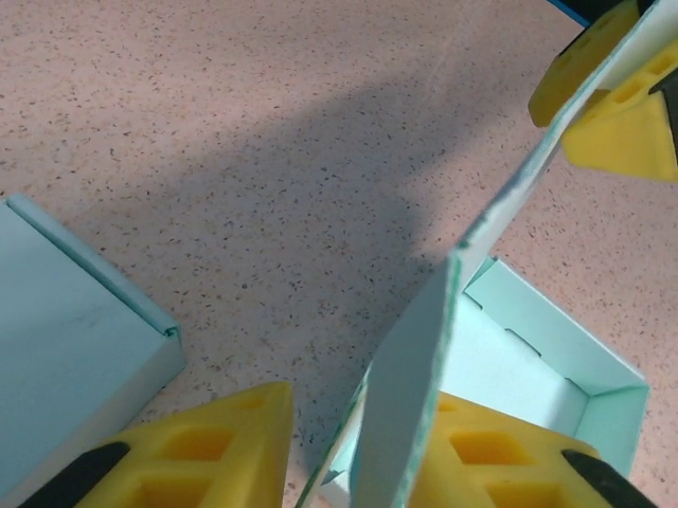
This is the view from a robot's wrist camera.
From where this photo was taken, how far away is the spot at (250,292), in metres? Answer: Around 0.233 m.
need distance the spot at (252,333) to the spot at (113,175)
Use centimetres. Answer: Around 13.4 cm.
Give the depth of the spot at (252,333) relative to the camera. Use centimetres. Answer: Around 22.1 cm.
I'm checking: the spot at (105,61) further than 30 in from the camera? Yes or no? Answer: No.
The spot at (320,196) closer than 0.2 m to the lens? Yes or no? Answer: No.
